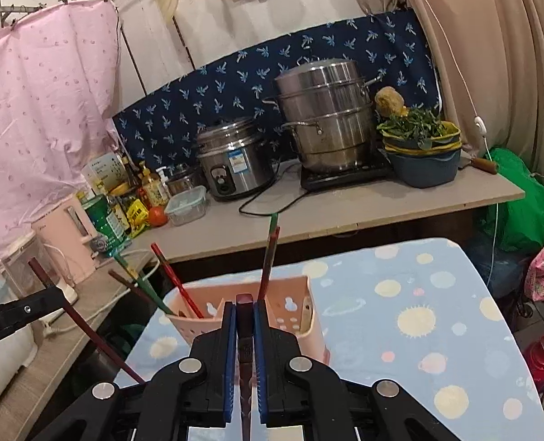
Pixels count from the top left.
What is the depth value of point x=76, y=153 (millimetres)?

965 millimetres or so.

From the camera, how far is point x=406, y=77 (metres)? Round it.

Its depth is about 0.87 metres.

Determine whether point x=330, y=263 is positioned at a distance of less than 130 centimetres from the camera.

Yes.

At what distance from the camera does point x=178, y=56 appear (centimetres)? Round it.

Depth: 110 centimetres.

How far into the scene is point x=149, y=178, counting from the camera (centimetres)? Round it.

109 centimetres, roughly.

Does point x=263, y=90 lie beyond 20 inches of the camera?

Yes.

